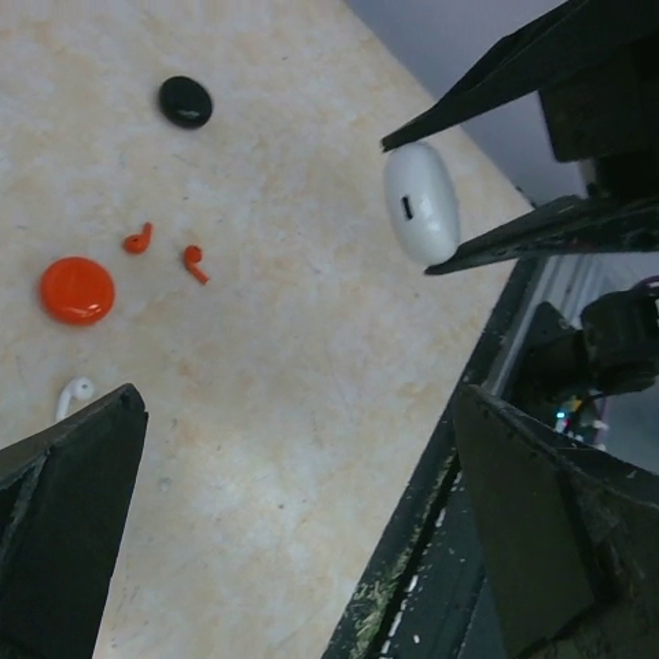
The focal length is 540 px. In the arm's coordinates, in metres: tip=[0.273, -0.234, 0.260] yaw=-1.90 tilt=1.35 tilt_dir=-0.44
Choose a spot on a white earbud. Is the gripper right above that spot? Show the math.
White earbud: pixel (80, 387)
Where the gripper would land: (139, 509)
Gap right in the picture: about -0.050 m
Gap up in the picture: about 0.071 m
Picture right, in the arm's axes = (cos(yaw), sin(yaw)) = (cos(-1.90), sin(-1.90)) = (-0.323, -0.946)
Picture up, in the arm's axes = (-sin(yaw), cos(yaw)) = (0.946, -0.323)
Move = gap right * picture right + gap up * picture up = -0.050 * (-0.323, -0.946) + 0.071 * (0.946, -0.323) = (0.083, 0.024) m
New position = tip + move = (0.273, -0.234) + (0.083, 0.024) = (0.356, -0.210) m
Distance to move = sqrt(0.083^2 + 0.024^2) = 0.086 m
Lined up (within 0.02 m)? 0.086 >= 0.02, so no
